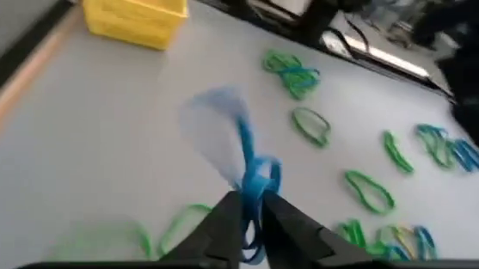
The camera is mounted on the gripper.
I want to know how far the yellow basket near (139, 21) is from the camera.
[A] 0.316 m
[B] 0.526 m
[A]
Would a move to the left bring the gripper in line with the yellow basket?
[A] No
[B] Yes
[B]
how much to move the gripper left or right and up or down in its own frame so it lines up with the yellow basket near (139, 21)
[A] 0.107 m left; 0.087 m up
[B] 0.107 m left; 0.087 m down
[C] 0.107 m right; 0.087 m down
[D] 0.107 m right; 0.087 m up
[A]
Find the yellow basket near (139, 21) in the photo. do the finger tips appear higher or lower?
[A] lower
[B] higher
[A]
